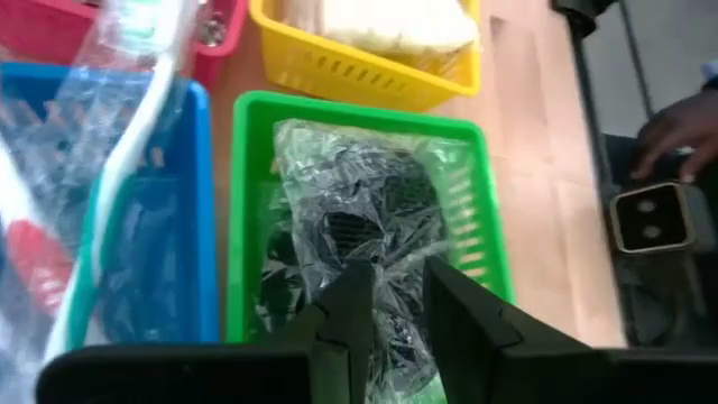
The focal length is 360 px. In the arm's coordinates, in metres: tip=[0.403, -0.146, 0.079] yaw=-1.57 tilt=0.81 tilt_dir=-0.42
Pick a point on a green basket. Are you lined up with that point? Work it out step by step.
Green basket: at (365, 241)
Where the gripper would land if lowered vertically: (319, 300)
Error right in the picture ≈ 0.006 m
Error up in the picture ≈ 0.019 m
Picture right, in the arm's axes = (cos(yaw), sin(yaw)) = (cos(-1.57), sin(-1.57)) = (0.001, -1.000)
Picture up, in the arm's axes = (-sin(yaw), cos(yaw)) = (1.000, 0.001)
Move = error right × picture right + error up × picture up = 0.006 × (0.001, -1.000) + 0.019 × (1.000, 0.001) = (0.019, -0.006) m
New position = tip + move = (0.403, -0.146) + (0.019, -0.006) = (0.422, -0.152) m
Length of the move = √(0.019² + (-0.006)²) = 0.01992 m
Lined up (within 0.02 m)? 0.01992 < 0.02, so yes
